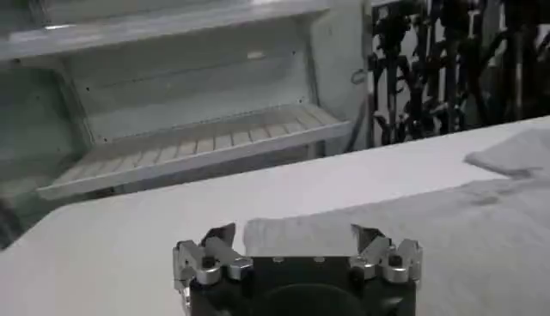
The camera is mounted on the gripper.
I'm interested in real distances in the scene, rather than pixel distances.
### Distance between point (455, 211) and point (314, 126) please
About 0.624 metres.

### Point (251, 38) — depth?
1.095 metres or so.

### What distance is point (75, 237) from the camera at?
About 0.399 metres from the camera.

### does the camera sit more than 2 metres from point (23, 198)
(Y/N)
N.

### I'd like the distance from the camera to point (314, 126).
I'd say 0.923 metres.

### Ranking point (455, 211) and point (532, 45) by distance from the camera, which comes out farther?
Point (532, 45) is the more distant one.

